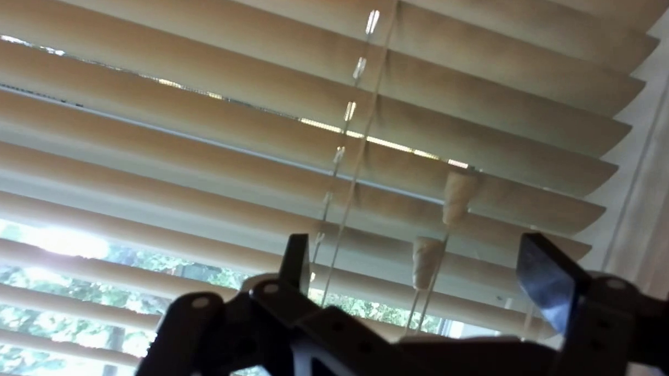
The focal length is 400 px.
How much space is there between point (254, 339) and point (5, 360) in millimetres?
163

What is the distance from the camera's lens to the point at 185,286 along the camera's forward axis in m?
0.187

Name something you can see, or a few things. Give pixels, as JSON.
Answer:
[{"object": "window blinds", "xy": [207, 157]}]

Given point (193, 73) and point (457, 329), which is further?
point (457, 329)

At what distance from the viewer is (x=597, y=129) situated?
0.593 ft

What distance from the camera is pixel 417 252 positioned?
19.0cm

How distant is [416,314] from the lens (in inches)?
7.79

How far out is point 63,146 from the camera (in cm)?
17.7

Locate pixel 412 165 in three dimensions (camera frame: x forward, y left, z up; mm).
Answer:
(180, -35, 10)

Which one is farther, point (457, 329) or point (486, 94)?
point (457, 329)

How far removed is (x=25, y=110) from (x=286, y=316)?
14.9 centimetres

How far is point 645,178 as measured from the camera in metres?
0.185

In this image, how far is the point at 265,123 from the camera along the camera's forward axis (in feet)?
0.571

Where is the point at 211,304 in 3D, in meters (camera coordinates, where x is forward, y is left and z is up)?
(0.106, 0.033, -0.031)

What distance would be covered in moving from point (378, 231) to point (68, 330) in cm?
15.2

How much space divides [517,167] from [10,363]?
10.13 inches

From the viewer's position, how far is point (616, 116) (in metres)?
0.181
